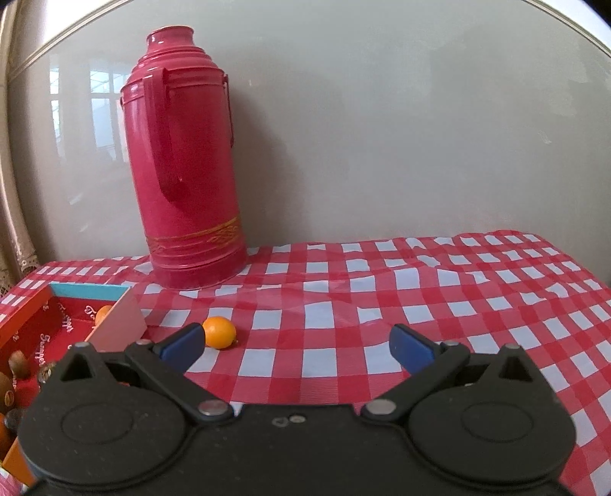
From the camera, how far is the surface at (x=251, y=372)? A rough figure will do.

approximately 24 centimeters

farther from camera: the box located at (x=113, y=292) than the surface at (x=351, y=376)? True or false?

true

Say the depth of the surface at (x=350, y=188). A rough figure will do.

approximately 46 centimeters

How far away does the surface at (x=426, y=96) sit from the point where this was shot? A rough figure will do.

approximately 38 centimeters

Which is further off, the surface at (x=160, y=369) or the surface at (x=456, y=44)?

the surface at (x=456, y=44)

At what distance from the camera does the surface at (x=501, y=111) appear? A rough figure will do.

approximately 38 centimeters

